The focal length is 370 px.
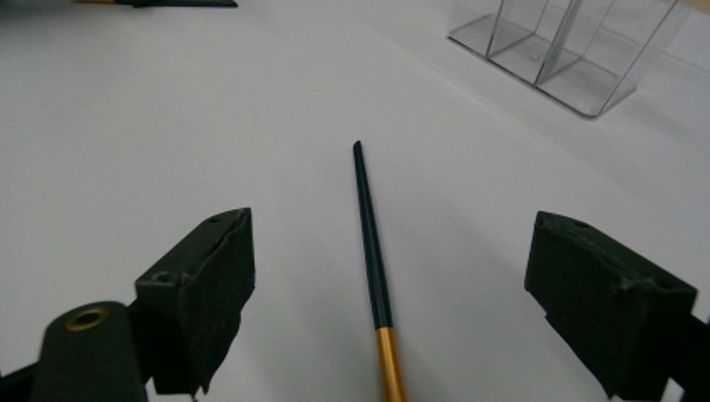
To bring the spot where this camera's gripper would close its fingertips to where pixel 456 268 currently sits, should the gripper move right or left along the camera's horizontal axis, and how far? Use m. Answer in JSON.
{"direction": "right", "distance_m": 0.037}

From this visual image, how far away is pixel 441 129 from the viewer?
220 millimetres

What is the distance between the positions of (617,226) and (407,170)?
0.349 feet

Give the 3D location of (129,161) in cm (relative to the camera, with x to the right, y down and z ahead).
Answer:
(-13.3, -2.3, 21.5)

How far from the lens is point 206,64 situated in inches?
10.74

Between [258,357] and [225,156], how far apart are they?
4.65 inches

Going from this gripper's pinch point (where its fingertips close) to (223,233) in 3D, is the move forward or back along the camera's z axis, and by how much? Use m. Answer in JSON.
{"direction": "back", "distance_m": 0.032}

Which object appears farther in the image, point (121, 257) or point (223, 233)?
point (121, 257)

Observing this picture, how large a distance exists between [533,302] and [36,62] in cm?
38.0

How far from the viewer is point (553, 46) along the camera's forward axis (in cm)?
21.2

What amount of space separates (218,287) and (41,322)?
0.142 m

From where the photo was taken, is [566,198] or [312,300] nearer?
[312,300]

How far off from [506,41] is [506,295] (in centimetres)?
17.5

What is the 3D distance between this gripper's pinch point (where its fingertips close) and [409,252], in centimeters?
6.4

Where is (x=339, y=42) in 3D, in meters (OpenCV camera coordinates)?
(-0.012, -0.123, 0.283)

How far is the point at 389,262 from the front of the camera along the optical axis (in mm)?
169

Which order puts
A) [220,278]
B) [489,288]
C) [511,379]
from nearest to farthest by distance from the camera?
[220,278] < [511,379] < [489,288]

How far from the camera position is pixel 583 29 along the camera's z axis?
0.202 metres

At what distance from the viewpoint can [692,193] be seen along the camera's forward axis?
0.188 m

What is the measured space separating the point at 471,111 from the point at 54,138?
26.5 cm

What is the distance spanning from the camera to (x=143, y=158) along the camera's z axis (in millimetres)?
216

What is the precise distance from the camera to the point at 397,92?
0.796 ft

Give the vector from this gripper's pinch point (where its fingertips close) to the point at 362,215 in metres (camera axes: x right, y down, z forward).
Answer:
(-0.005, 0.001, 0.069)

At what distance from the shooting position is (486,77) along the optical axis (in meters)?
0.249

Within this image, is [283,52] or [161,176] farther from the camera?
[283,52]

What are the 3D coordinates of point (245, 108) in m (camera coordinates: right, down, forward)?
(-0.072, -0.061, 0.240)

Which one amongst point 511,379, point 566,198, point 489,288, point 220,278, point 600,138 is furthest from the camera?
point 600,138
